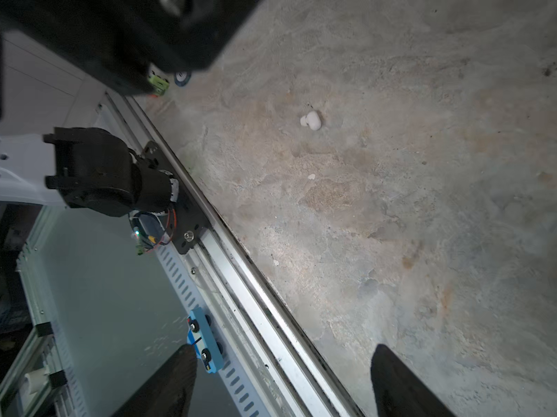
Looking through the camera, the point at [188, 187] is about 39.6 centimeters away.
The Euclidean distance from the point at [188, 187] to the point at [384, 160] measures 30.1 centimeters.
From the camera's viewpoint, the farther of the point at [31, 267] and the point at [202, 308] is the point at [31, 267].
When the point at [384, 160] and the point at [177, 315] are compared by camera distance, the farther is the point at [177, 315].
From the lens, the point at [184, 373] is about 8.0 centimeters away.
